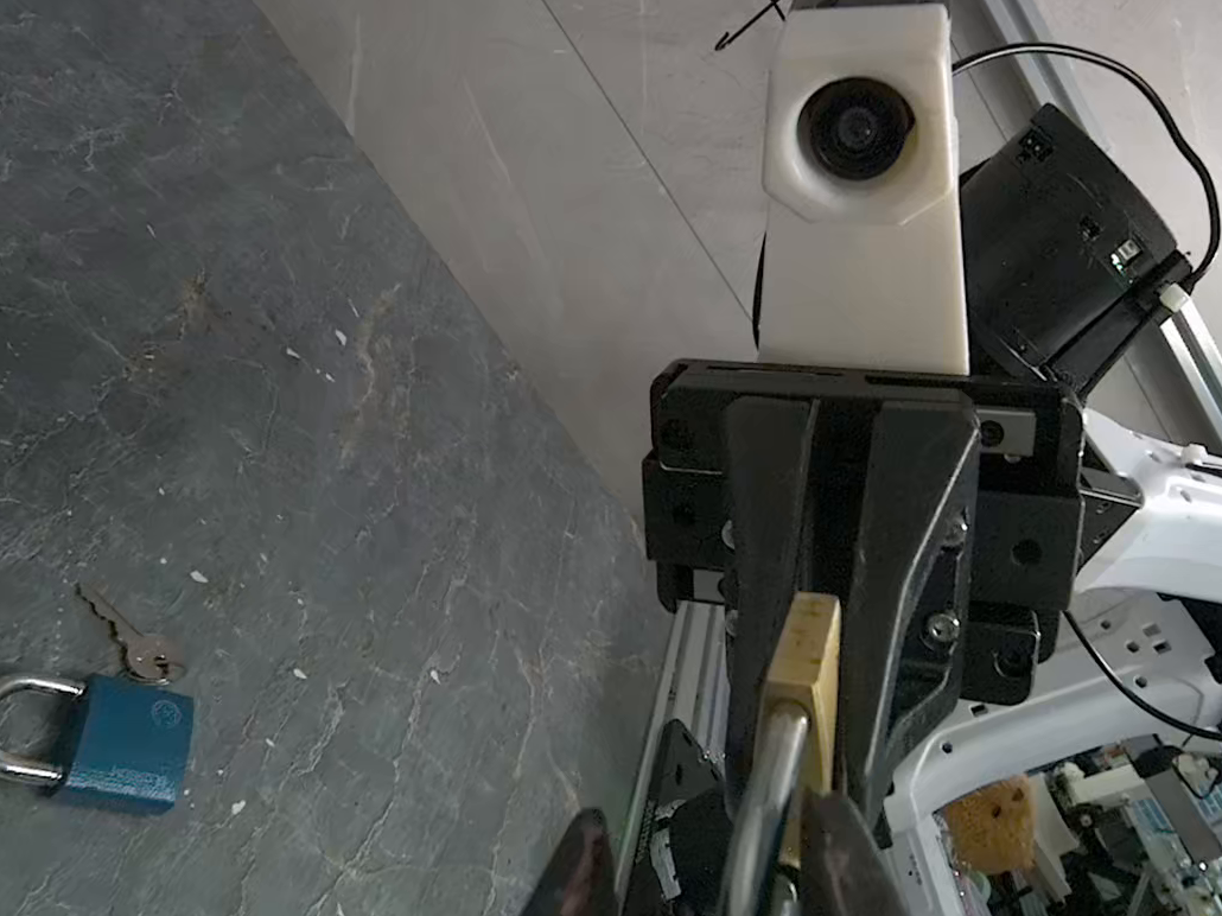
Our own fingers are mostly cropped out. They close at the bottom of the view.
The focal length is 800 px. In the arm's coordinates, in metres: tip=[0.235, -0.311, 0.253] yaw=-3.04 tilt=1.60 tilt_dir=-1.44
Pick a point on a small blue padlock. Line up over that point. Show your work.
Small blue padlock: pixel (126, 743)
Going straight down, the gripper lands at: (707, 862)
Gap right in the picture ~ -0.027 m
Gap up in the picture ~ 0.133 m
Picture right, in the arm's axes = (cos(yaw), sin(yaw)) = (cos(-3.04), sin(-3.04)) = (-0.995, -0.101)
Picture up, in the arm's axes = (-sin(yaw), cos(yaw)) = (0.101, -0.995)
Move = gap right * picture right + gap up * picture up = -0.027 * (-0.995, -0.101) + 0.133 * (0.101, -0.995) = (0.040, -0.130) m
Target = tip + move = (0.235, -0.311) + (0.040, -0.130) = (0.275, -0.441) m
Length of the move = sqrt(0.040**2 + (-0.130)**2) = 0.136 m
Lined up before the move (within 0.02 m)? 0.136 >= 0.02, so no
